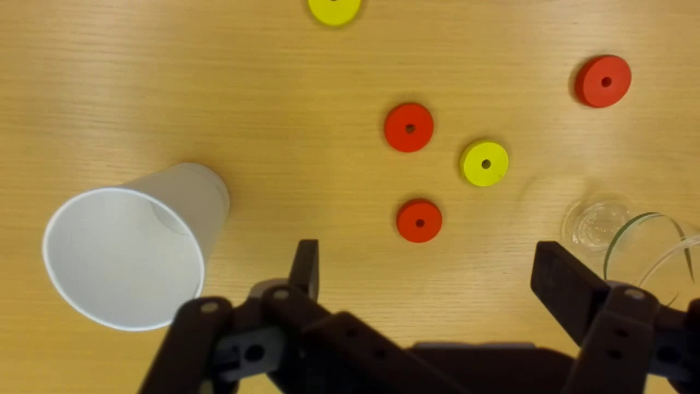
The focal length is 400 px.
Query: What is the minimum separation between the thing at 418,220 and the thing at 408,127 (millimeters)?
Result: 42
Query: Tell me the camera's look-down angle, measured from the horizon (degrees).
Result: 70
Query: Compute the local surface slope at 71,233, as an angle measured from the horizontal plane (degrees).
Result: 67
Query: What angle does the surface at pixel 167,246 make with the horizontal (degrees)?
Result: 86
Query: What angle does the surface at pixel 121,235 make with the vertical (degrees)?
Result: 2
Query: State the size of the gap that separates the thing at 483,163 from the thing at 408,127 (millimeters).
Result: 30
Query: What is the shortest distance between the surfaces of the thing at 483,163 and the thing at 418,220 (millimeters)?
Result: 33
